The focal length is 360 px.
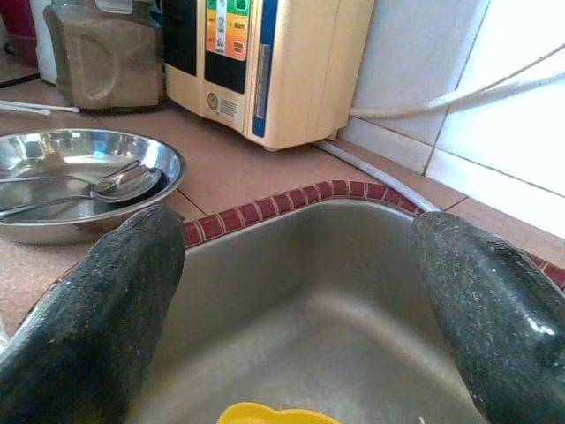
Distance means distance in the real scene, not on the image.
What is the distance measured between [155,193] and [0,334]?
0.480 ft

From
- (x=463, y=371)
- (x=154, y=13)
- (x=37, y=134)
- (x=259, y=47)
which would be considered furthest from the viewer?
(x=154, y=13)

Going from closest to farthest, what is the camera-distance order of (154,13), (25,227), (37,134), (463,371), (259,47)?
1. (463,371)
2. (25,227)
3. (37,134)
4. (259,47)
5. (154,13)

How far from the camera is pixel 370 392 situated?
1.107 feet

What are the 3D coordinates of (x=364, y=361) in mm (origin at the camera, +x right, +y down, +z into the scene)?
(88, 162, 363)

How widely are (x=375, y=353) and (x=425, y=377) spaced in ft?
0.170

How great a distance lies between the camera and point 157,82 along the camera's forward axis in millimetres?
461

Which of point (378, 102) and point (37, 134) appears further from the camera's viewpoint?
point (378, 102)

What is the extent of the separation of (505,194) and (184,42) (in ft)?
1.289

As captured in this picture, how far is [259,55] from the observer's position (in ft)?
1.101

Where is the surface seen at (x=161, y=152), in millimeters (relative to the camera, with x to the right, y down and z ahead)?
(-103, -47, 306)

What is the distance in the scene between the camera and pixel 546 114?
0.321 m

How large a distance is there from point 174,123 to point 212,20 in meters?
0.138

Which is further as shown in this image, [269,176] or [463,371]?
[269,176]

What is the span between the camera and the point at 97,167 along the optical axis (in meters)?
0.303

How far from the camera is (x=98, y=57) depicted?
408mm

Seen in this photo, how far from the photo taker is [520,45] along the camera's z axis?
322 mm

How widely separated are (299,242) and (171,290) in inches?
10.78

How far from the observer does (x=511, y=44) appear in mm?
327

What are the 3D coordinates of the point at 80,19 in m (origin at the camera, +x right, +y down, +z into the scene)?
(-0.218, -0.204, 0.386)

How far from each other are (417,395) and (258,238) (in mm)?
218

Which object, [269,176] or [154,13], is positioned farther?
[154,13]

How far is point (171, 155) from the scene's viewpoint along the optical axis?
0.979 ft
